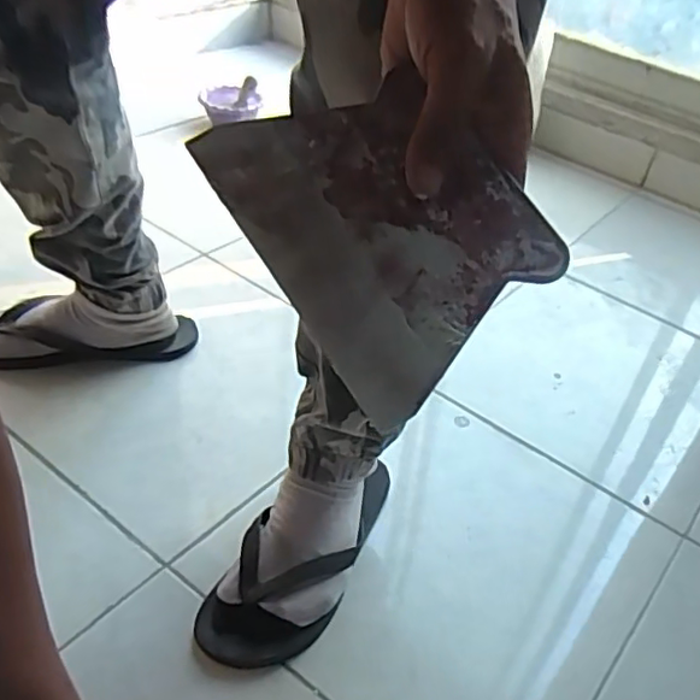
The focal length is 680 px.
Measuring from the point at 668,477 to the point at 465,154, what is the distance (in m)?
0.64

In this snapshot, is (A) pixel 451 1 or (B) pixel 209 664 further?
(B) pixel 209 664

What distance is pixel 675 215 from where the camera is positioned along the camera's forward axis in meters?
1.37

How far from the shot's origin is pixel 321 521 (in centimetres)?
65.0

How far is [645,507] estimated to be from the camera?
0.77m

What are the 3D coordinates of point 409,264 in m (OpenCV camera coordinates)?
(0.028, -0.039, 0.320)

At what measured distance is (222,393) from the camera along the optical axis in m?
0.89

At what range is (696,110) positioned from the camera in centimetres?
135.6

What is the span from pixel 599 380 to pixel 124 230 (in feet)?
2.09

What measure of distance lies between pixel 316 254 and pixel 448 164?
0.08m

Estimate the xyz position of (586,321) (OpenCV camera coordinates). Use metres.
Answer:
(0.366, -0.044, 1.032)

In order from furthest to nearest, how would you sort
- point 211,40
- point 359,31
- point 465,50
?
point 211,40, point 359,31, point 465,50

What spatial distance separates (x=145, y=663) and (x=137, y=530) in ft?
0.50

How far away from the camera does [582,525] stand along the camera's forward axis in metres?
0.73

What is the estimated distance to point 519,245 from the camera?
0.32m

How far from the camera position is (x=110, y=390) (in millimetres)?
899

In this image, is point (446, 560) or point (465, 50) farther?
point (446, 560)

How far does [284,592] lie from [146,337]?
43.0 centimetres

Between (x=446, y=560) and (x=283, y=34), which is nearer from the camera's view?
(x=446, y=560)

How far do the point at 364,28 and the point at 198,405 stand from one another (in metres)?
0.58

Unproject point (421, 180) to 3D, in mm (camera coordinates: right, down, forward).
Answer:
(34, -78, 325)

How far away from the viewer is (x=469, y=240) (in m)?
0.32

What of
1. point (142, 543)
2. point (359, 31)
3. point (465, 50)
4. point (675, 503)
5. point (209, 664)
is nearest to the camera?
point (465, 50)
